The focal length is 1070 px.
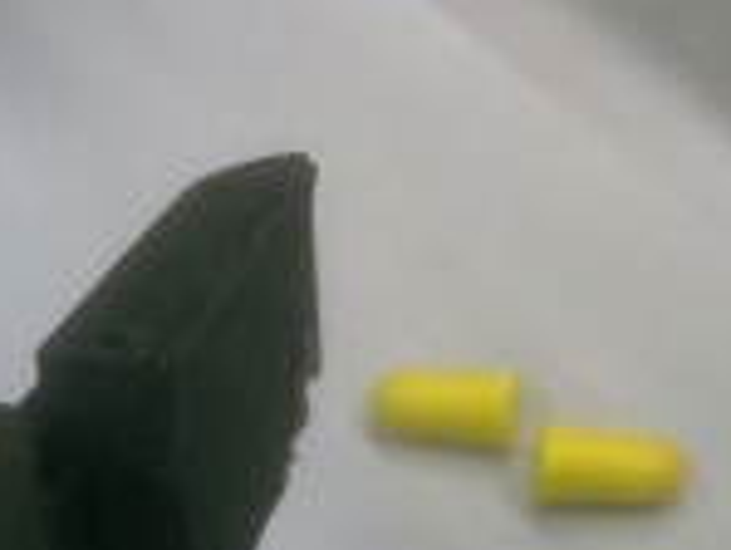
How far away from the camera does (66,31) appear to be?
0.262 metres

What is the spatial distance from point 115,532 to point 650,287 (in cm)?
15.2

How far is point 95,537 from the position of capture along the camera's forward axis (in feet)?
0.242

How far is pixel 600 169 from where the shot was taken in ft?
0.742

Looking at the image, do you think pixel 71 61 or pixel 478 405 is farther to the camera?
pixel 71 61

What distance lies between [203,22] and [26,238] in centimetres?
7.1

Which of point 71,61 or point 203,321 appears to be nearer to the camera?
point 203,321

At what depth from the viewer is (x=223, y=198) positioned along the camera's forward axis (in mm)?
91

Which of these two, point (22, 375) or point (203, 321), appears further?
point (22, 375)

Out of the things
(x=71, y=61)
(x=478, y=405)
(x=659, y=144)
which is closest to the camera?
(x=478, y=405)

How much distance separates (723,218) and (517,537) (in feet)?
0.270

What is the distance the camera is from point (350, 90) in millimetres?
245

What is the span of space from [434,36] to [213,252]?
183mm

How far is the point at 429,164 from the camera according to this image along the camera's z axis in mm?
229

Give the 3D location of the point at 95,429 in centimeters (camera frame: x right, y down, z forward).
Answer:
(-1.6, 0.9, 7.1)

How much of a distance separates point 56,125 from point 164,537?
0.184 metres

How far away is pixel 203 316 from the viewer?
0.244ft

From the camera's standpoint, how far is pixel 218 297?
0.251ft

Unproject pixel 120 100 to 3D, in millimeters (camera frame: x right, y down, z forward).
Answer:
(-54, -39, 246)

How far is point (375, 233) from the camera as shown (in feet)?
0.719

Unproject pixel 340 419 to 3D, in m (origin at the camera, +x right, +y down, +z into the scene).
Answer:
(-0.003, 0.025, 0.194)

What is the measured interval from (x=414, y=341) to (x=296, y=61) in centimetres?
8.3

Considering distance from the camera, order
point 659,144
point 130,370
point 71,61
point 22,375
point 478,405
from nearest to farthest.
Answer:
point 130,370, point 478,405, point 22,375, point 659,144, point 71,61
